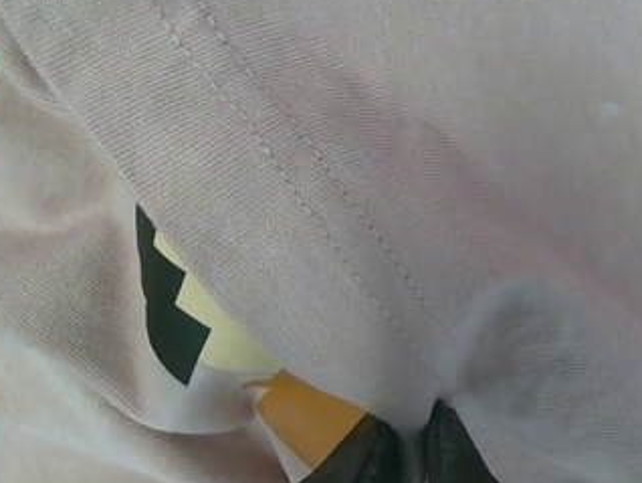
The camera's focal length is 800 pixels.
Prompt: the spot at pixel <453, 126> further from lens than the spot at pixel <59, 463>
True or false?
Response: False

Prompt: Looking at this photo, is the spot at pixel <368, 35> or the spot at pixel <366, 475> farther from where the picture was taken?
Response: The spot at pixel <368, 35>

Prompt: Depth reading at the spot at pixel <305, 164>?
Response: 132mm

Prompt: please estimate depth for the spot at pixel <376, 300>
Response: 132mm

